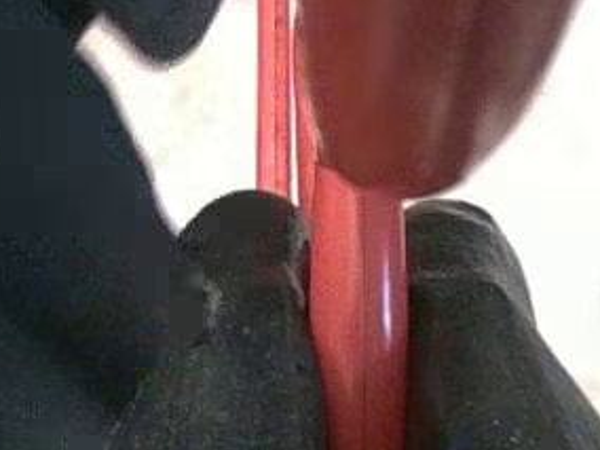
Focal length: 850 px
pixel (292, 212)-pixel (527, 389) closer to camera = pixel (527, 389)
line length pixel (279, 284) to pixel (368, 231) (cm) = 0.9
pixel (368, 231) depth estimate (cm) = 6.9
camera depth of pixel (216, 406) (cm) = 6.1
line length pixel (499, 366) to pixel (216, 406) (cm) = 2.2
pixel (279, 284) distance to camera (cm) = 7.3
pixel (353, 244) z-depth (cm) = 6.9
